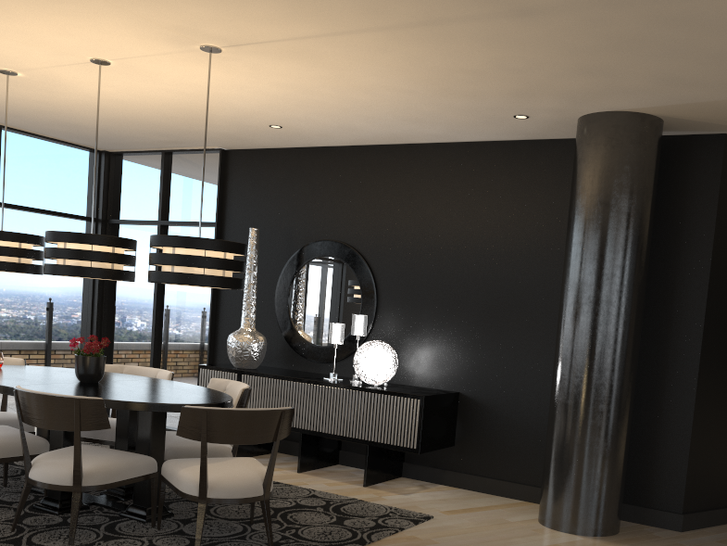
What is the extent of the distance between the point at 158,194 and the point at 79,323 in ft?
5.17

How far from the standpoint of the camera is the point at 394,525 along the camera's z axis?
502 cm

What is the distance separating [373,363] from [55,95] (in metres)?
3.06

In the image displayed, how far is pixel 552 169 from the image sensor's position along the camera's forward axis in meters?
6.19

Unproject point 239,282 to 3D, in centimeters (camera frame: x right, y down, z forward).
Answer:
(-70, 6, 466)

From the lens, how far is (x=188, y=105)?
6246 millimetres

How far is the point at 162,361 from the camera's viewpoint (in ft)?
26.8

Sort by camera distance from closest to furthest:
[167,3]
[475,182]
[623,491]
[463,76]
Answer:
[167,3] → [463,76] → [623,491] → [475,182]

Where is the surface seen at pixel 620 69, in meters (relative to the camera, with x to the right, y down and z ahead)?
(1.37, -1.07, 4.47)

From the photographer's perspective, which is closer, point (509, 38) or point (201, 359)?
point (509, 38)

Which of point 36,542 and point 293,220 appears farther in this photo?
point 293,220

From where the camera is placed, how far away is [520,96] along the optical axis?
517cm

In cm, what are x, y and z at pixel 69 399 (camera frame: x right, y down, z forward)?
(-150, 65, 420)

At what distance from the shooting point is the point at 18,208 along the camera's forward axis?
25.8 ft

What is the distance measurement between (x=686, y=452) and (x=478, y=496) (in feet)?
5.16

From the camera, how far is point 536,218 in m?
6.23

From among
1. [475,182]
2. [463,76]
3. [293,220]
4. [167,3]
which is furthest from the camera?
[293,220]

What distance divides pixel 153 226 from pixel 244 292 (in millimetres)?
1725

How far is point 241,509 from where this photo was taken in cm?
515

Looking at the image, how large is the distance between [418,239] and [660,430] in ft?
7.98

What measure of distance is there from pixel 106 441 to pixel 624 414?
11.4ft

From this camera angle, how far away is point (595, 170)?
5.32 metres

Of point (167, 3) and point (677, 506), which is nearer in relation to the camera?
point (167, 3)
